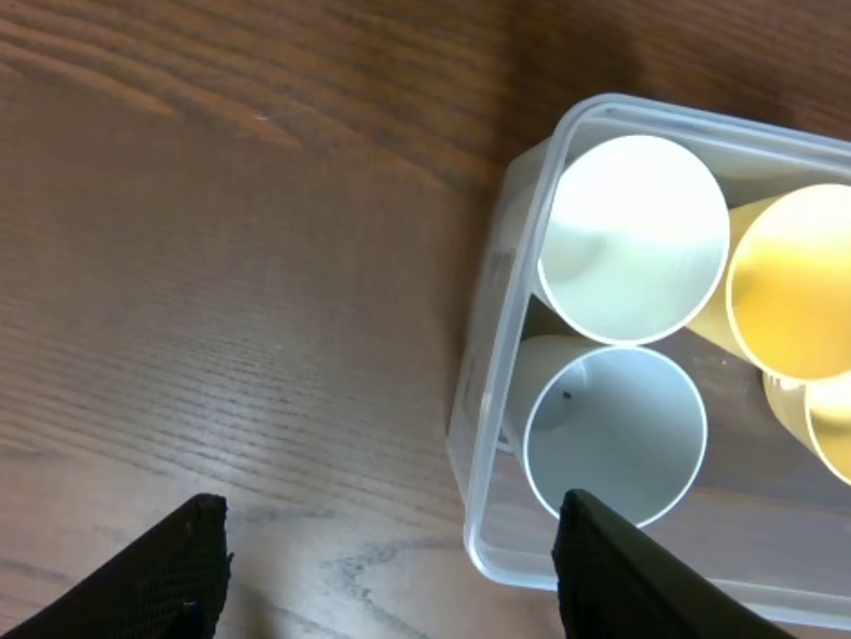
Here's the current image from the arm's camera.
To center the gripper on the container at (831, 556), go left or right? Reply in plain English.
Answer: With the gripper as reference, the container sits to the right.
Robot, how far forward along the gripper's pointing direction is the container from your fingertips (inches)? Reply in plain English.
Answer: For the fingertips to be even with the container, the arm must advance 7.2 inches.
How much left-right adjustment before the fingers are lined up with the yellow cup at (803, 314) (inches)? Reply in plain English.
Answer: Seen from the wrist camera, the yellow cup at (803, 314) is offset from the fingertips by 7.3 inches right.
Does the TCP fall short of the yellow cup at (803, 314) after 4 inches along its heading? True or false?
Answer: True.
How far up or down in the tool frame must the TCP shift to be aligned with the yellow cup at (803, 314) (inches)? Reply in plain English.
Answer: In the end effector's frame, the vertical correction needed to align with the yellow cup at (803, 314) is 1.5 inches down.
